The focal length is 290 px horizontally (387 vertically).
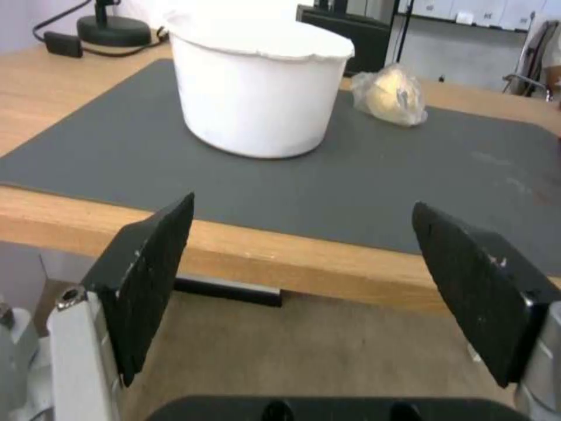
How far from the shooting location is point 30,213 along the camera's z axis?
0.230 meters

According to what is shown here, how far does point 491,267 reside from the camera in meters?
0.085

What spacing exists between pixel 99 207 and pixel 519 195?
47.0cm

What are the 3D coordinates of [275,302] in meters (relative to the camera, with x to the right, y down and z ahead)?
(-0.017, 0.293, 1.234)

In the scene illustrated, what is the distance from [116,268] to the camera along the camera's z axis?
0.080 meters

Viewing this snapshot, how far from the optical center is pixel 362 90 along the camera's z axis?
1.546 ft

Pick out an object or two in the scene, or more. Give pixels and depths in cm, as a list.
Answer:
- bowl [256,94]: 28.7 cm
- wad [388,94]: 45.2 cm

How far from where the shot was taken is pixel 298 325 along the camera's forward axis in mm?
1177

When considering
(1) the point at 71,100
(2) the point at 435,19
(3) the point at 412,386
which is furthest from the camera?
(2) the point at 435,19

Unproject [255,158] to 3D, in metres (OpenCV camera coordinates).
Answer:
(-0.028, -0.047, 0.331)

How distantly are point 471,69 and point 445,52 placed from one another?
337 mm

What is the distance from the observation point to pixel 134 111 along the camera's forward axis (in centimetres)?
37.5

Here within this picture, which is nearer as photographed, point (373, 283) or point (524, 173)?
point (373, 283)

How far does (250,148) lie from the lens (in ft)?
1.052

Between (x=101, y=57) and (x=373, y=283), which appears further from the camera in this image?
(x=101, y=57)

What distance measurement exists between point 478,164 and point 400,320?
982mm

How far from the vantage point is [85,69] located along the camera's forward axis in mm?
468

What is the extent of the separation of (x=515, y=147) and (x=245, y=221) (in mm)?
490
